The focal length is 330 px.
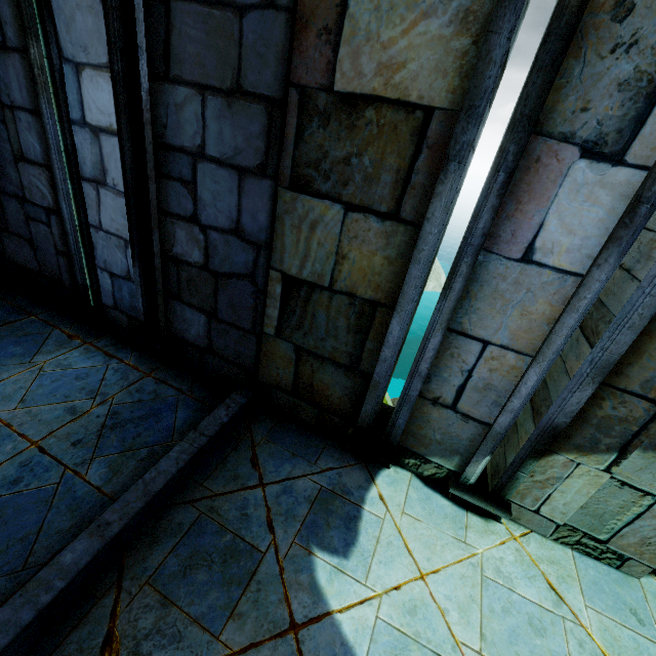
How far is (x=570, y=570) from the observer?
99.7 inches

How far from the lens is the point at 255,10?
6.57 feet

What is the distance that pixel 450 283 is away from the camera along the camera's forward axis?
2.20 meters

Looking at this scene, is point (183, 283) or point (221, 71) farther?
point (183, 283)

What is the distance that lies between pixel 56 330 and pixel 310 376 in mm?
3069

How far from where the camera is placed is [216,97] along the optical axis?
91.0 inches

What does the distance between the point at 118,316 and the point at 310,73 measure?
3.27 m

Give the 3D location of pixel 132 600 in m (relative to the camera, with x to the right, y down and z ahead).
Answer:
(-1.13, 1.58, 1.90)

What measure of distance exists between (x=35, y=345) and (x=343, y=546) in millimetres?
3698

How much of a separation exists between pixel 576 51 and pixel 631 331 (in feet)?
4.87

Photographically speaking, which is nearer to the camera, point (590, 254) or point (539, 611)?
point (590, 254)

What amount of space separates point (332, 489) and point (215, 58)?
330 centimetres

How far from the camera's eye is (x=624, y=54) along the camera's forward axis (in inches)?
59.3

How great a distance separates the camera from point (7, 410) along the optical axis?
9.14 ft

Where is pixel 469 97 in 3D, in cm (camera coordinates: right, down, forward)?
(76, -123, 175)

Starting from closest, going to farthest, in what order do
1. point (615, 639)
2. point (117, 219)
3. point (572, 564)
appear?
point (615, 639)
point (572, 564)
point (117, 219)

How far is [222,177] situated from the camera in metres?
2.55

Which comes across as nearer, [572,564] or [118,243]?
[572,564]

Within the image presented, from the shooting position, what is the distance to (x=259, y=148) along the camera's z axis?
2.33 metres

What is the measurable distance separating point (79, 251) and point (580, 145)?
178 inches

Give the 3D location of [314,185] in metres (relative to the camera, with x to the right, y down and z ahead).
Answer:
(-0.10, -1.01, 2.32)

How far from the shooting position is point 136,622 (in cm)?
183

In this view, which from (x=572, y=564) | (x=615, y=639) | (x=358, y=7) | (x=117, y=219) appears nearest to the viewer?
(x=358, y=7)
